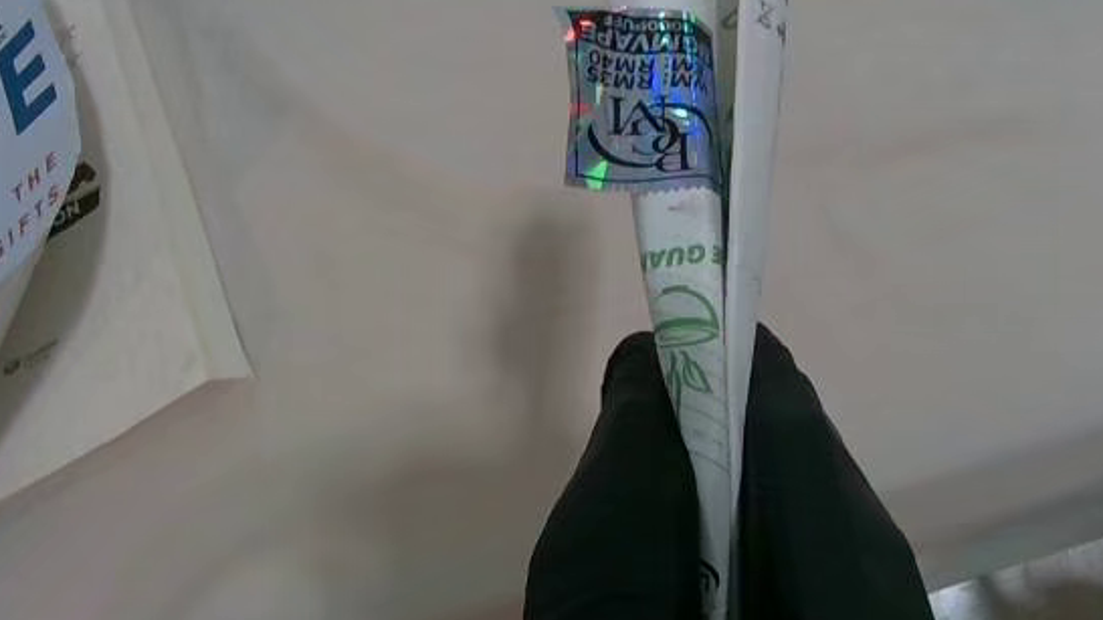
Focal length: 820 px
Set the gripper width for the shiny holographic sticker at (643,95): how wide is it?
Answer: Roughly 0.6 inches.
